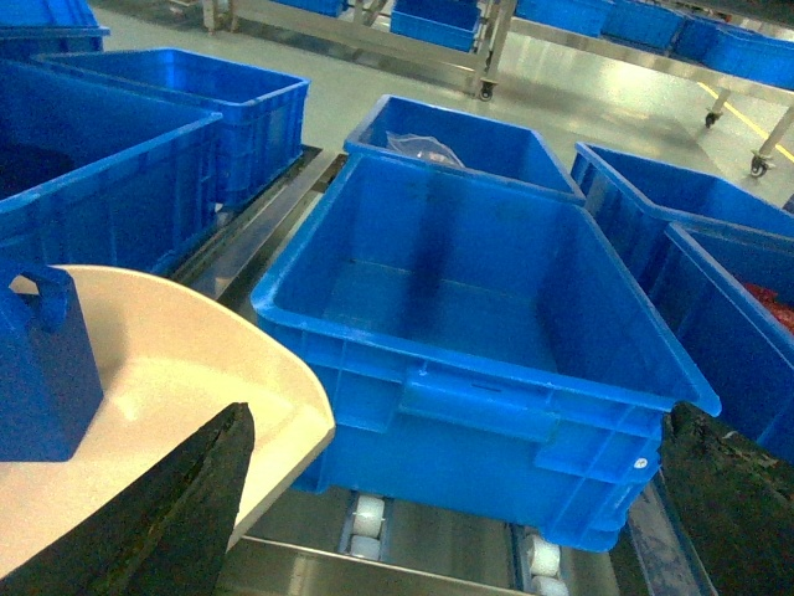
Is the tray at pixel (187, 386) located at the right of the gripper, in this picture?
No

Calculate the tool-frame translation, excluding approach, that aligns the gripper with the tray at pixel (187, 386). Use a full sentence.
The in-plane displacement from the gripper axis to the tray at pixel (187, 386) amounts to 134 mm left and 107 mm down.

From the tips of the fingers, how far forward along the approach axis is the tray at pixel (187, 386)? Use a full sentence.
The axial distance from the jaws to the tray at pixel (187, 386) is 141 mm.

